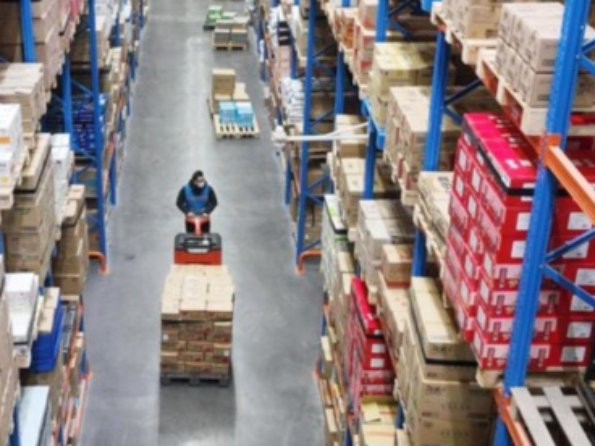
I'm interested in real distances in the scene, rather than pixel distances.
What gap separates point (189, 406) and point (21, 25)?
4.39 metres

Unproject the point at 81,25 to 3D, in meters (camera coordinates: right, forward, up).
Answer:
(-2.76, 10.94, 2.53)

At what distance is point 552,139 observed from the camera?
436 cm

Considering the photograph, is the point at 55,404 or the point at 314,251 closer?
the point at 55,404

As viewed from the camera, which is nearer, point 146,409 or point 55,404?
point 55,404

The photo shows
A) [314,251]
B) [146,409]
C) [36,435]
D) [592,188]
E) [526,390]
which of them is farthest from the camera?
[314,251]

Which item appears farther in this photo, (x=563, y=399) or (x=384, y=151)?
(x=384, y=151)

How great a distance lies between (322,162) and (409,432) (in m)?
5.79

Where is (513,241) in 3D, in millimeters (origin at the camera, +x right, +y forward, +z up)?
(1109, 4840, -85)

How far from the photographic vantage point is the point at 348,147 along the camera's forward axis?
9.36m

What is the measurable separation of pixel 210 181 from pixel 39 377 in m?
6.35

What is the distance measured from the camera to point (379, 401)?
763 cm

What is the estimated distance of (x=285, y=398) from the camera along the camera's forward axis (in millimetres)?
9803

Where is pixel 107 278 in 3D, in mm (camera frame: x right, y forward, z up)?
(-2476, 11435, -726)

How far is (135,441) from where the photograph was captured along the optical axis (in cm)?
910

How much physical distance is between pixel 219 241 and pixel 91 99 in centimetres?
244

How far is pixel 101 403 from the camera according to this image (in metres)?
9.58

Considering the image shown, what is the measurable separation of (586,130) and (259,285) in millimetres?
7405

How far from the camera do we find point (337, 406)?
352 inches

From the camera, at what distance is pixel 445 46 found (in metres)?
6.03

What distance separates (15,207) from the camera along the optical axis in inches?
280

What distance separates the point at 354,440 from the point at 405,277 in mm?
1736

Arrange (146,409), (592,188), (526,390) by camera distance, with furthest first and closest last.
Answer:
(146,409)
(526,390)
(592,188)
